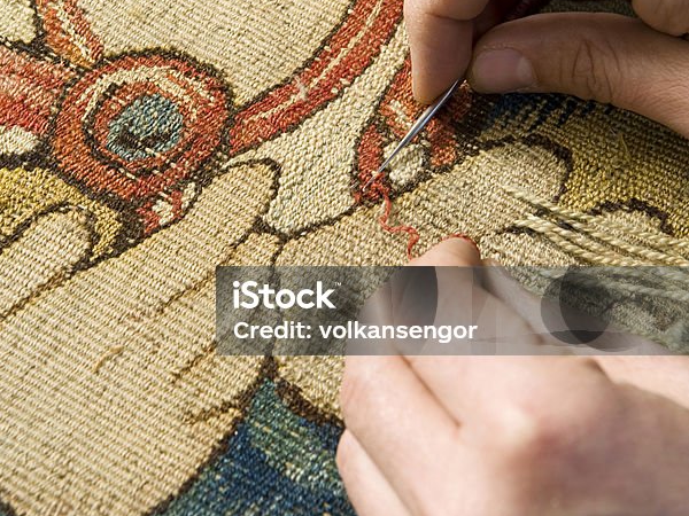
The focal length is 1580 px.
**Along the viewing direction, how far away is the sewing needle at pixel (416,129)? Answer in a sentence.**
The z-distance from the camera to the sewing needle at pixel (416,129) is 32.8 centimetres.

